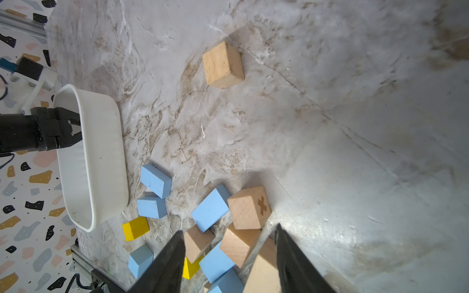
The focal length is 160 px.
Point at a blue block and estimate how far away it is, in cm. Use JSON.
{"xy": [212, 208], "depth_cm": 20.0}
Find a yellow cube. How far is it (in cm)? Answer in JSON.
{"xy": [135, 228], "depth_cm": 29.2}
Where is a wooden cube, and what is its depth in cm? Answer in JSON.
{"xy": [222, 59], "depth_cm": 15.6}
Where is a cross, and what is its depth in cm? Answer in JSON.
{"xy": [262, 205], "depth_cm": 16.3}
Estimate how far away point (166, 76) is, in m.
0.243
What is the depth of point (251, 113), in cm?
17.7
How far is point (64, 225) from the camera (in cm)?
60.1
